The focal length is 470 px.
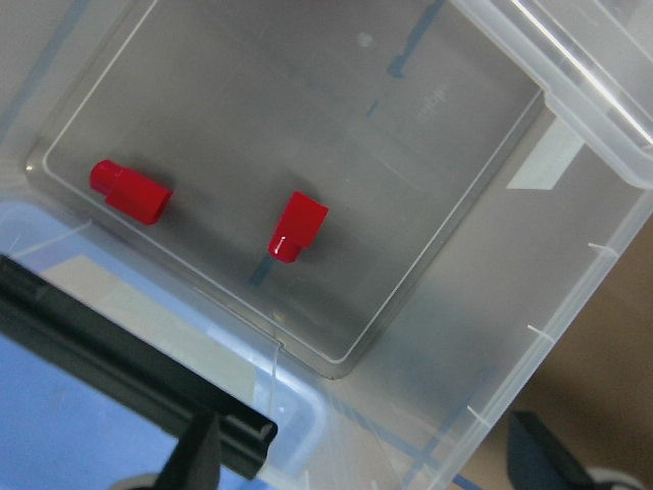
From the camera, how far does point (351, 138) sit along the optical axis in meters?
0.353

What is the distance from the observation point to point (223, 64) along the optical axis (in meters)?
0.341

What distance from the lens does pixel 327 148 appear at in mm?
352

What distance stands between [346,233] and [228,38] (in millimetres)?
165

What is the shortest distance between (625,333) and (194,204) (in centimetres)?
37.4

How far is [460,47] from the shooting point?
0.348 meters

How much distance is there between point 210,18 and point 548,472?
33.9 cm

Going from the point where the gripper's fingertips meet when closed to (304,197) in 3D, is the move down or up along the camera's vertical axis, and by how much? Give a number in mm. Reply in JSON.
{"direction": "up", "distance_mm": 91}

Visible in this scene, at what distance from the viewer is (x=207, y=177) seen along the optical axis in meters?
0.349

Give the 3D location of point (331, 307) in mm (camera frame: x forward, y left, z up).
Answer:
(371, 0, -50)

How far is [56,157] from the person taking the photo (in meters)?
0.337

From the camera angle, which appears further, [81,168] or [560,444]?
[81,168]

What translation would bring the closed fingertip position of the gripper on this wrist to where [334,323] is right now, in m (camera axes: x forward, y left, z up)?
(0.213, 0.009, -0.004)

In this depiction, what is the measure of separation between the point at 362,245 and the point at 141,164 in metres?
0.174

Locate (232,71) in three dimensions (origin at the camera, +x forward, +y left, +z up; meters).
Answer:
(0.342, 0.071, 0.125)

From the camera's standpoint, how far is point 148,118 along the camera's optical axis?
34.0cm

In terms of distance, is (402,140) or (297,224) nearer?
(297,224)

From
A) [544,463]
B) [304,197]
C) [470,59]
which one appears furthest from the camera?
[470,59]

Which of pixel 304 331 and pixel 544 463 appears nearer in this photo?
pixel 544 463

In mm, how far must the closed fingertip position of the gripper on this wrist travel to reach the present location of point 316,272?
209

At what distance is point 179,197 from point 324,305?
0.137 meters

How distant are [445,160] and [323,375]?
19.4 cm

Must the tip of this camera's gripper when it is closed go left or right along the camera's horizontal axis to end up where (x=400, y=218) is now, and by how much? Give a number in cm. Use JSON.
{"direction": "right", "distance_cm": 4.2}

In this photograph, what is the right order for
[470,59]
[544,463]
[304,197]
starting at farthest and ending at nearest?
[470,59] → [304,197] → [544,463]

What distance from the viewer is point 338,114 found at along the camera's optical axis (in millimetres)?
350

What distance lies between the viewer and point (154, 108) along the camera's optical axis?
1.116 ft

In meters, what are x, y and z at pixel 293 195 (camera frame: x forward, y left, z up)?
(0.328, 0.026, 0.034)
